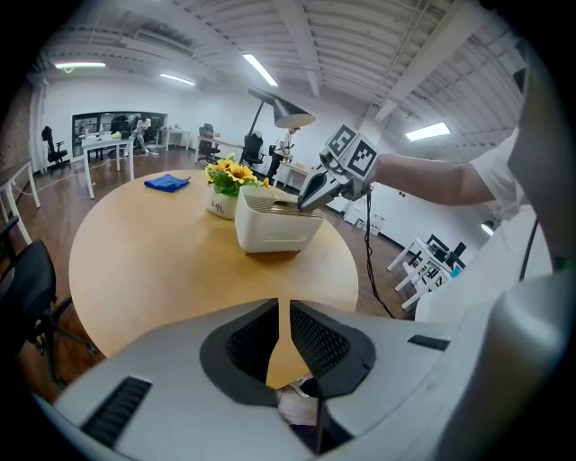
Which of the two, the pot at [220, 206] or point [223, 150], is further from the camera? Between point [223, 150] and the pot at [220, 206], the one that lies farther from the camera is point [223, 150].
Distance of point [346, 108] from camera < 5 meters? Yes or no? Yes.
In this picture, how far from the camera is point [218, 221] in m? Point [218, 221] is at a depth of 0.36 meters.
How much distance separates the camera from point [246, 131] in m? Looking through the camera, point [246, 131] is about 3.06 meters away.
